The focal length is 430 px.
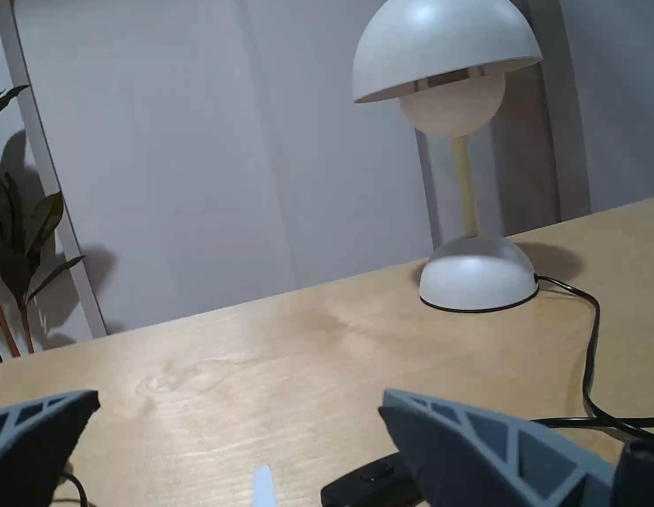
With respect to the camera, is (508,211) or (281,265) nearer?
(281,265)

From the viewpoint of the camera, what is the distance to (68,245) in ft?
4.508

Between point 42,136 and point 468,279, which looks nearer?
point 468,279

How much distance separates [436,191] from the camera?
1923mm

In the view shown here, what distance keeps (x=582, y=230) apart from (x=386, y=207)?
1.087 m

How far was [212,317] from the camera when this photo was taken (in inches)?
21.69

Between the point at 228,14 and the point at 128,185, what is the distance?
743 millimetres

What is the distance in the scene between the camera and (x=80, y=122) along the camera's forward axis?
1424 mm

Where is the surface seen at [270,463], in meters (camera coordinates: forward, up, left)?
(0.261, -0.134, 0.033)

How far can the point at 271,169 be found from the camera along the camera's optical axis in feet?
5.492

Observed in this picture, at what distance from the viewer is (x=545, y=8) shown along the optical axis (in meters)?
1.891

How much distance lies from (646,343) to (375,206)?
1373mm

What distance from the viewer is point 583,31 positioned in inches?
72.98

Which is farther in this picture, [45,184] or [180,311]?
[180,311]

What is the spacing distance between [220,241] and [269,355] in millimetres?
1301

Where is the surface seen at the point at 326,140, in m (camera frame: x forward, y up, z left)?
(1.577, 0.411, -0.008)

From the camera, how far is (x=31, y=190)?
1.232 m

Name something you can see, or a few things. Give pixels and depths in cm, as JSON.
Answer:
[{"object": "switch", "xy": [368, 498], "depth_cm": 20.1}]
